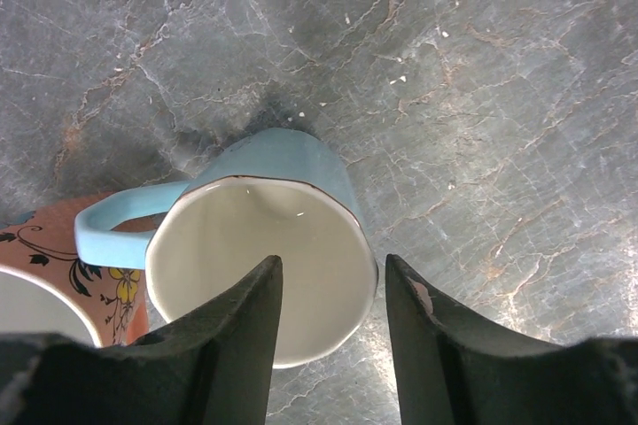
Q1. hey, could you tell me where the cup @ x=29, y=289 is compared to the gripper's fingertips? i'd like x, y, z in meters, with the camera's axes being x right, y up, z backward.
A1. (-0.118, -0.011, 0.002)

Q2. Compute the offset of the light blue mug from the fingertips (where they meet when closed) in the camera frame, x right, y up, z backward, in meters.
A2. (-0.041, 0.025, -0.087)

